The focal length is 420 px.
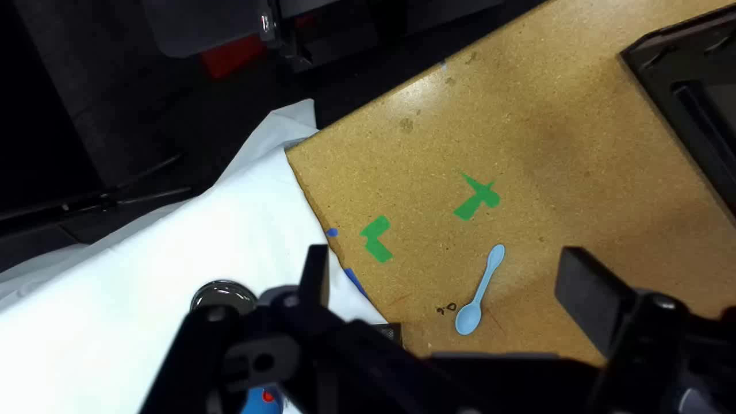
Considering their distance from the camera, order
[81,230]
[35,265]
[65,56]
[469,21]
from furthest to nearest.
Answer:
[81,230]
[65,56]
[469,21]
[35,265]

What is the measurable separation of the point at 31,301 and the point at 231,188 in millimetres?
395

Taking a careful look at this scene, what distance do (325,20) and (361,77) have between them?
200 millimetres

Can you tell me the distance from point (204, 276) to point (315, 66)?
847 millimetres

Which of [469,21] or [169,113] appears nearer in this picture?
[469,21]

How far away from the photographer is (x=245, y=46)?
4.306 ft

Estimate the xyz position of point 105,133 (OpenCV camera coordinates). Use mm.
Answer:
(-885, -254, 1421)

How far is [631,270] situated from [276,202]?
52.2 cm

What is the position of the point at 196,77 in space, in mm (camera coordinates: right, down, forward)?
(-550, -421, 1355)

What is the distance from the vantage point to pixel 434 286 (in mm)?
636

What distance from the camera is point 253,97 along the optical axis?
1.359m

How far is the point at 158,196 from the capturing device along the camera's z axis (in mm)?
1425

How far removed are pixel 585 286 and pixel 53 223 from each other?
1.304 m

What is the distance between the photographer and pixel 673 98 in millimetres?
515

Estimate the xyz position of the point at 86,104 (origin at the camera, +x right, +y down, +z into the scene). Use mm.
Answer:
(-938, -349, 1405)

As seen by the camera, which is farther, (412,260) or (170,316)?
(170,316)

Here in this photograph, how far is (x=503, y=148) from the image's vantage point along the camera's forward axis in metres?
0.580

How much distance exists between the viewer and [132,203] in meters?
1.442

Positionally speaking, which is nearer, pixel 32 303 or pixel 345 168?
pixel 345 168

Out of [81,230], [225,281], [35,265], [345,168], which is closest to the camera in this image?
[345,168]

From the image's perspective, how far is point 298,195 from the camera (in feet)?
2.025

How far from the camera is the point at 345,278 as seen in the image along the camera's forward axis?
0.639 m

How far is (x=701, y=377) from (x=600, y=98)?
1.727 feet
